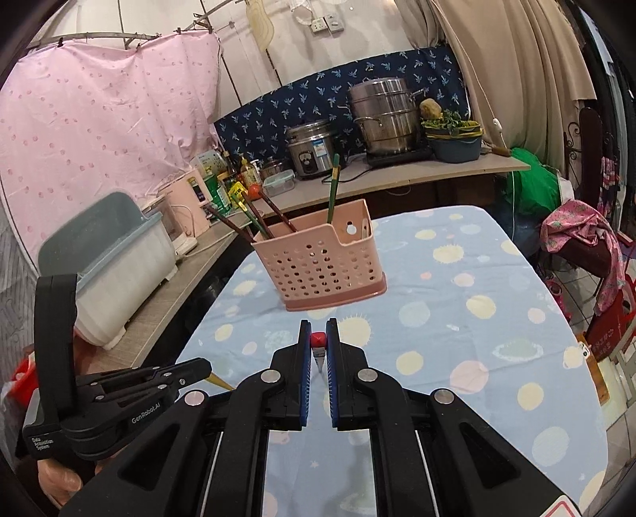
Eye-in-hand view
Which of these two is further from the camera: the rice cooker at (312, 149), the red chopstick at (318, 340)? the rice cooker
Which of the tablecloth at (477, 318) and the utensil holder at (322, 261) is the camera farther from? the utensil holder
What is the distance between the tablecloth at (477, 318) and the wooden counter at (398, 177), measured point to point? approximately 62.9 centimeters
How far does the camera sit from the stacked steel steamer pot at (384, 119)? approximately 80.2 centimeters
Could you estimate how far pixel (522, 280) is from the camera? approximately 29.5 centimeters
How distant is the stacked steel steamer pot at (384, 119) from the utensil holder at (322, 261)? approximately 74.5 centimeters
